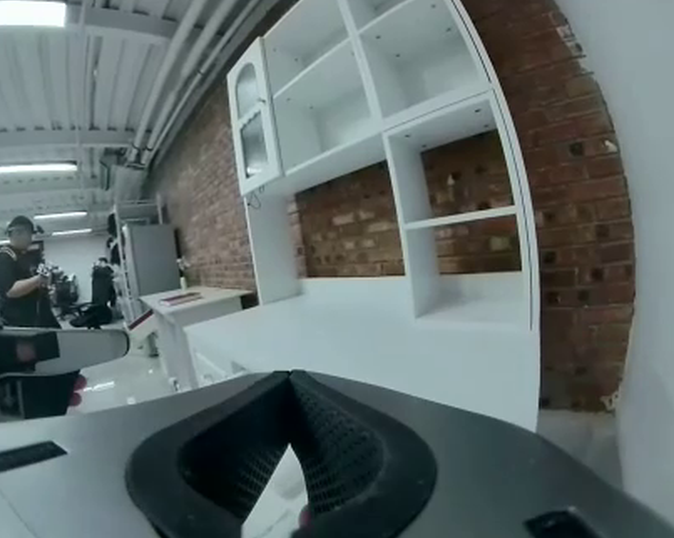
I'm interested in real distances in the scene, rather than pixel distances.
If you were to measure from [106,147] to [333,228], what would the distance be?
11.543ft

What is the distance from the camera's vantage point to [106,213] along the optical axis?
3310mm

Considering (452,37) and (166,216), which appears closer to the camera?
(452,37)

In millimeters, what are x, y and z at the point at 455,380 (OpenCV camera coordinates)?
(192, 179, 382)

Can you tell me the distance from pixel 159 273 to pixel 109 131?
76.57 inches

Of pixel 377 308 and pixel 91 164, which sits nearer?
pixel 377 308

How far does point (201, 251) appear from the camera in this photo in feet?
6.886

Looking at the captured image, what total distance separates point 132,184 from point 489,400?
15.335ft

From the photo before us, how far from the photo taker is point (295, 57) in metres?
0.906

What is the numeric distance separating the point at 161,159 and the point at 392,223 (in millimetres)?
3212

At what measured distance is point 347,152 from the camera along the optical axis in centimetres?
71.3

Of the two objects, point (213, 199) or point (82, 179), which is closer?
point (213, 199)

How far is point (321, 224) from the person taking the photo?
117.5 centimetres

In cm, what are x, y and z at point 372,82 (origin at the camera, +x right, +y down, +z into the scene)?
(10.9, -49.4, 57.4)

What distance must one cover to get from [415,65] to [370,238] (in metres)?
0.661

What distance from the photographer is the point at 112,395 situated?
1570 mm

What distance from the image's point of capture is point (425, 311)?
0.684m

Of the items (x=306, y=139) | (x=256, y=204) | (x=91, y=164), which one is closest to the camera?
(x=306, y=139)

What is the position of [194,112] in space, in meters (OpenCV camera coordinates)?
(-1.291, -1.450, 1.835)

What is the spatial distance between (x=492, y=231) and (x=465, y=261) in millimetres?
131

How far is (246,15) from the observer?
1031 mm

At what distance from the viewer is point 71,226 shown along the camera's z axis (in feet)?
9.369

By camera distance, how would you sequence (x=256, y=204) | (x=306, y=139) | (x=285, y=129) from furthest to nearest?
(x=256, y=204) > (x=306, y=139) > (x=285, y=129)
